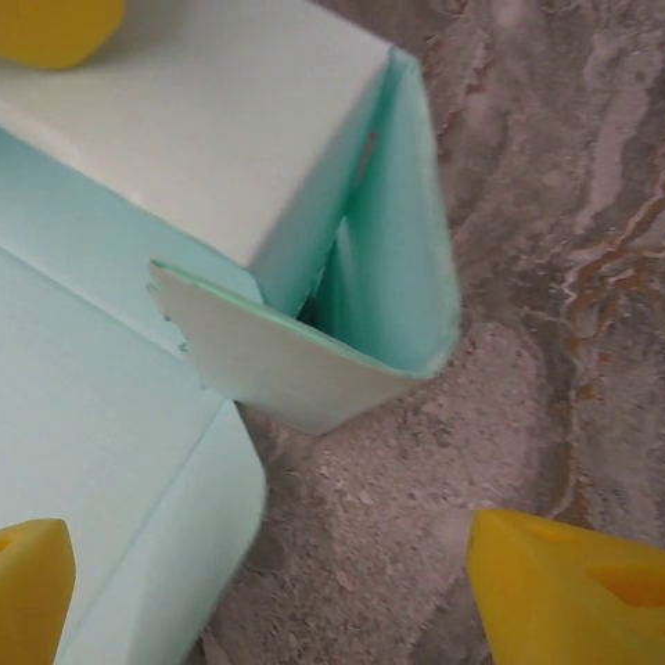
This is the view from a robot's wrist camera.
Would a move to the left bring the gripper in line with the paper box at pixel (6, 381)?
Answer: yep
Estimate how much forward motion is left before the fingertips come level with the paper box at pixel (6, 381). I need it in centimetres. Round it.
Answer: about 7cm
